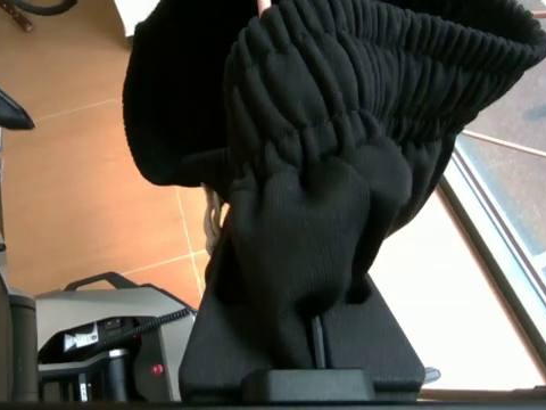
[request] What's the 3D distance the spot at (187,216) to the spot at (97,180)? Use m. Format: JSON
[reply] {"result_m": 0.4}
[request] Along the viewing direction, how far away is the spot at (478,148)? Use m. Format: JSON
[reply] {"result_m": 1.4}
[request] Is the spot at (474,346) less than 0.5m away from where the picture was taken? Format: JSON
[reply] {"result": false}
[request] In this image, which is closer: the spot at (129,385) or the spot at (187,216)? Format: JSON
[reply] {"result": "spot at (129,385)"}
